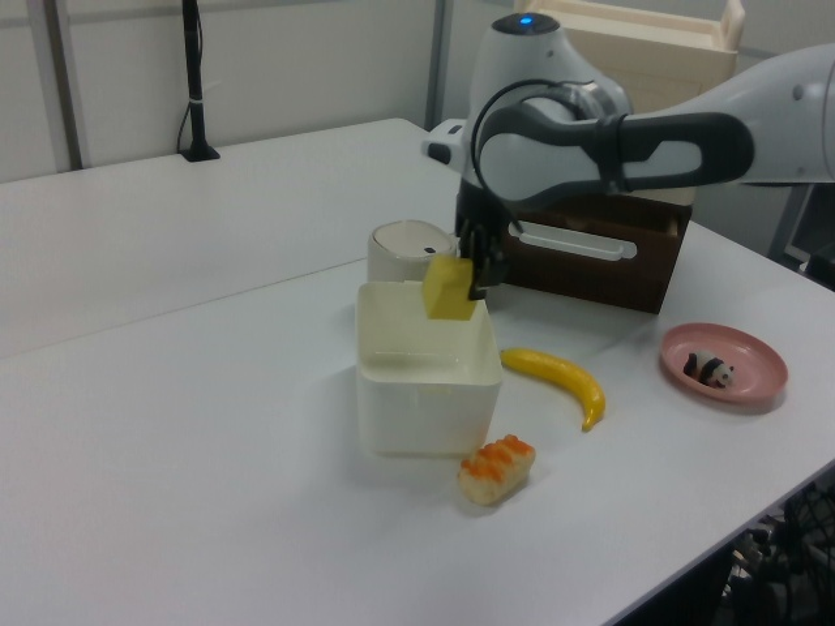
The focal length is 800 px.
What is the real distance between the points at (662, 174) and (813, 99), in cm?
12.4
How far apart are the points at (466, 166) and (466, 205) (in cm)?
5.4
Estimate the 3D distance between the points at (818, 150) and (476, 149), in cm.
35.9
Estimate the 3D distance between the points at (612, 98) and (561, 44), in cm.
7.4
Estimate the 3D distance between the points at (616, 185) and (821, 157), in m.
0.161
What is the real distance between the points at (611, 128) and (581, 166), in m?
0.044
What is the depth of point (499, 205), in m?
0.918
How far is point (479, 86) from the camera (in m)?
0.831
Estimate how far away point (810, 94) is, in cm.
60.7
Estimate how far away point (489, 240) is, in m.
0.948
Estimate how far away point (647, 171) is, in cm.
67.5
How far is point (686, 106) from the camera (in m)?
0.654
